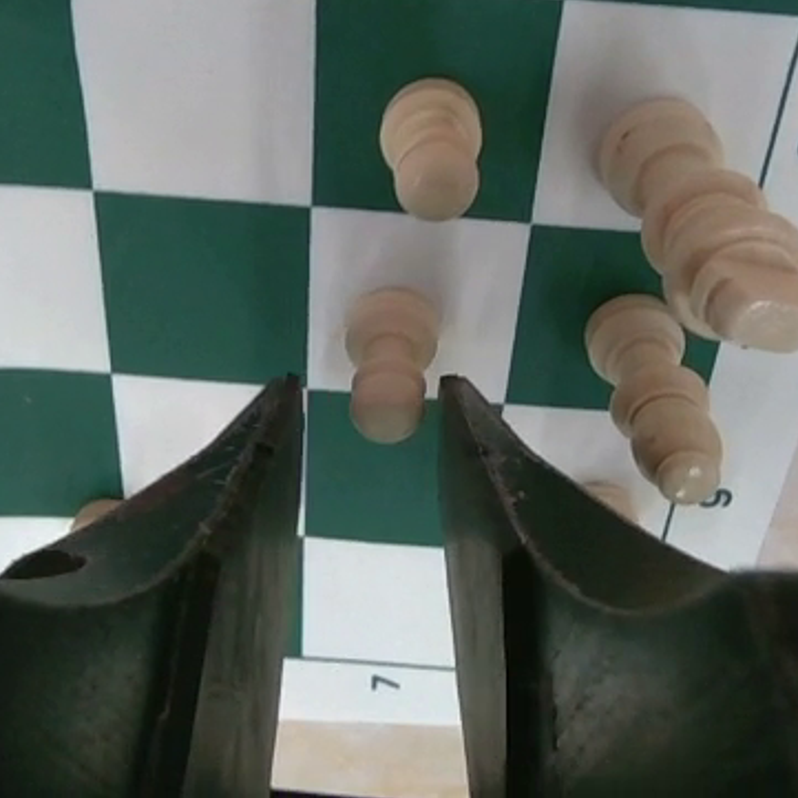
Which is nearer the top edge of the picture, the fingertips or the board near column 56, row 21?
The board near column 56, row 21 is nearer the top of the picture than the fingertips.
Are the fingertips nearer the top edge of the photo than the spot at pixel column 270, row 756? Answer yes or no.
Yes.
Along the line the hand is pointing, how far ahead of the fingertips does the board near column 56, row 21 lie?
About 35 millimetres, forward only.
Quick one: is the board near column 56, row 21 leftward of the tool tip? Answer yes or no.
yes
